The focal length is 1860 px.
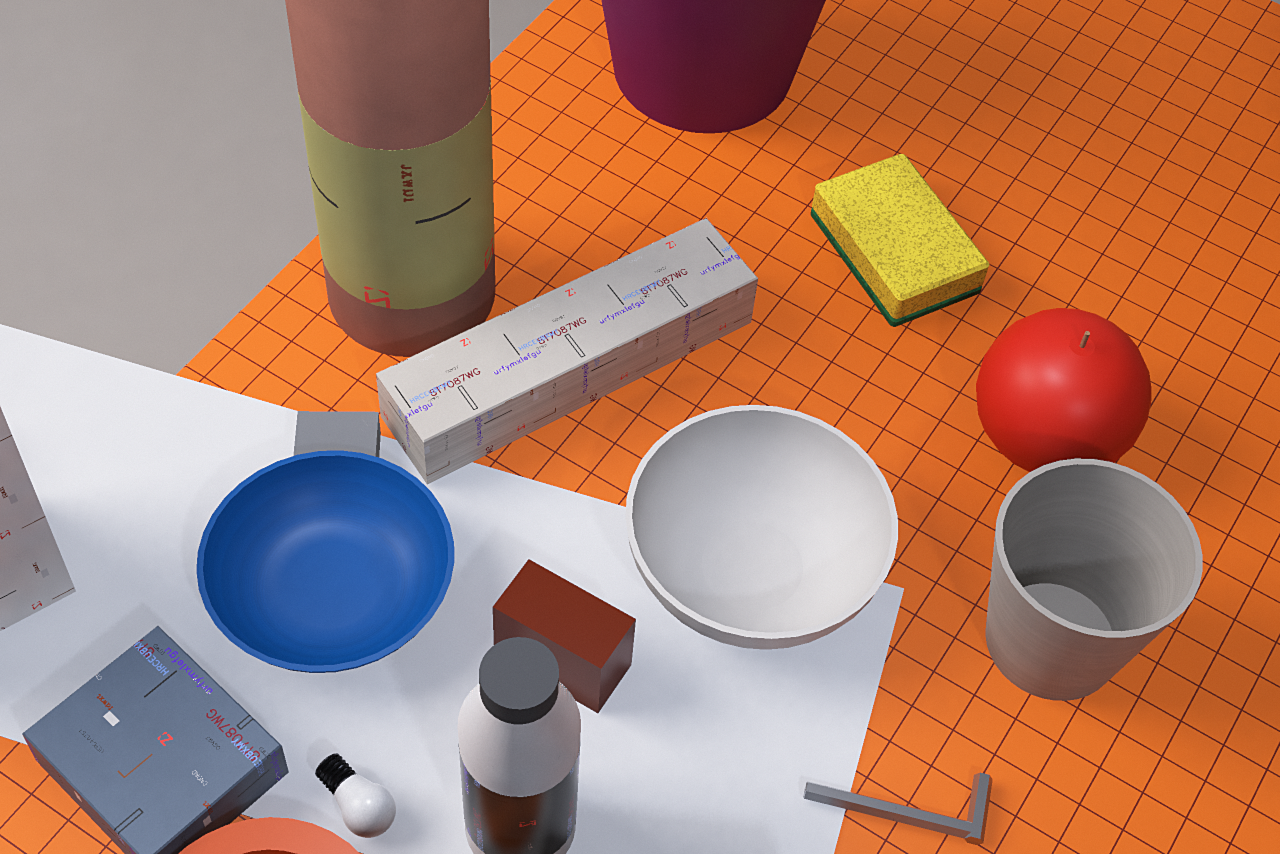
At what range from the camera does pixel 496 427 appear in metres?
0.908

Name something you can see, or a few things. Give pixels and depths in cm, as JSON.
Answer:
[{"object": "sponge", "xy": [898, 239], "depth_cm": 98.3}, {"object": "box", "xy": [565, 349], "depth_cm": 91.4}]

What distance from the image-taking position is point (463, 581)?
0.882m

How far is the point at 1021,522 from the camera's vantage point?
2.778 feet

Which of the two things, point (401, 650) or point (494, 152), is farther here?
point (494, 152)

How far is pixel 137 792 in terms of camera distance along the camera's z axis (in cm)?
78.4

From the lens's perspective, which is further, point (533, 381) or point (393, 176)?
point (533, 381)

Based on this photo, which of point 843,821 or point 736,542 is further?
point 736,542

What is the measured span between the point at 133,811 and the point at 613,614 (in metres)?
0.220

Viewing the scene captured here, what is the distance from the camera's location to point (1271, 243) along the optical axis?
102.8 centimetres

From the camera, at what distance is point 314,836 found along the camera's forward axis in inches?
30.82

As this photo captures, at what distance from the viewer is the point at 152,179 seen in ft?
6.278

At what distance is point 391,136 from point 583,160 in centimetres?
23.2

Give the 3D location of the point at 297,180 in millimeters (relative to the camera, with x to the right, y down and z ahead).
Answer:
(-354, -255, 1922)

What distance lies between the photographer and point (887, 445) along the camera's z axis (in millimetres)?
939

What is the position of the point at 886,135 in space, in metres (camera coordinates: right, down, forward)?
(0.141, -0.166, 1.060)

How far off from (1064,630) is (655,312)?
0.871ft

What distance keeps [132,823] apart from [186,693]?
0.062 metres
